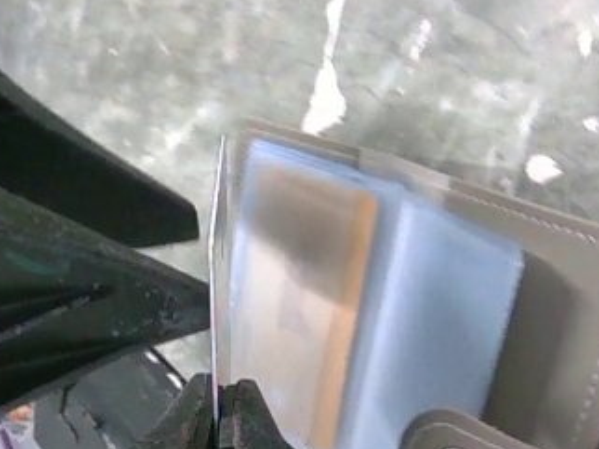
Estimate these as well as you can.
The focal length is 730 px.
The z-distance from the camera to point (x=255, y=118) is 26.7 centimeters.
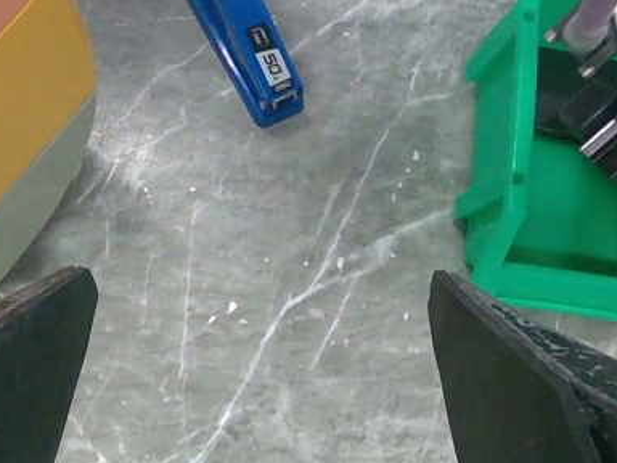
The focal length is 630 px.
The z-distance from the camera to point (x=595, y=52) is 22.0 centimeters.
